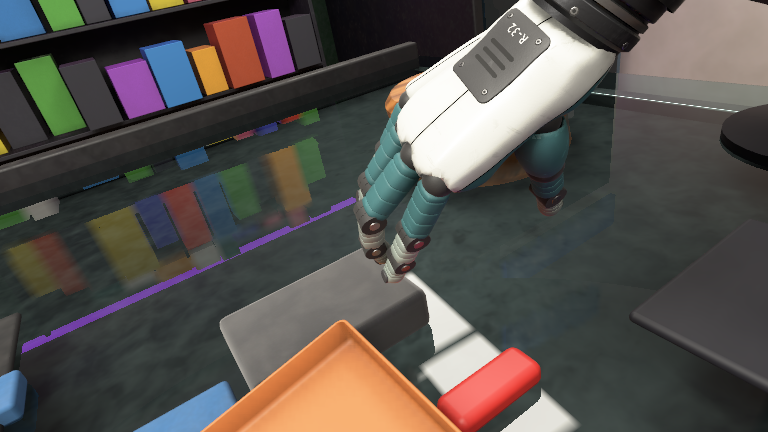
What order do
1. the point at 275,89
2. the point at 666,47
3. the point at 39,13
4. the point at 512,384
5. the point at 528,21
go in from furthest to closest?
the point at 666,47 > the point at 39,13 > the point at 275,89 > the point at 512,384 > the point at 528,21

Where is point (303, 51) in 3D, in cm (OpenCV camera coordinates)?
(-58.1, -118.8, 330.1)

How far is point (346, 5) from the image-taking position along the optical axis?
3464 millimetres

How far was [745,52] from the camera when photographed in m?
2.752

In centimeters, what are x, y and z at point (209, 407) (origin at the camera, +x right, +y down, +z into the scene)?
(-15.0, 16.5, 39.3)

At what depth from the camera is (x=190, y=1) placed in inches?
117.79

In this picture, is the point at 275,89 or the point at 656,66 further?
the point at 656,66

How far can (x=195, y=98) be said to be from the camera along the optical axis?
3.023m

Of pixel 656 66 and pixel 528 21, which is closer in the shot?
pixel 528 21

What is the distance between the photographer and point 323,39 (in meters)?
4.319

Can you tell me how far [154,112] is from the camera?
116.77 inches

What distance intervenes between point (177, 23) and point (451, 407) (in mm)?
3550

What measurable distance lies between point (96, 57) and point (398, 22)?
2.005m

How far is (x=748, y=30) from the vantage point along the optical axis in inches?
106.16

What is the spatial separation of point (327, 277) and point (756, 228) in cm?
45.7

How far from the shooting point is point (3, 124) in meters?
2.647

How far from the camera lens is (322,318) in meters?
0.432

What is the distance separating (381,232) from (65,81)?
3.086 metres

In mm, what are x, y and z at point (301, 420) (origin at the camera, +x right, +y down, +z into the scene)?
(-64, 158, 354)

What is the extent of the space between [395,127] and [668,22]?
358.4 cm

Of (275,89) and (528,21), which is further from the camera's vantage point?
(275,89)

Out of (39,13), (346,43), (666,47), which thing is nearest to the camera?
(39,13)

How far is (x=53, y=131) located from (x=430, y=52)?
238.4 centimetres
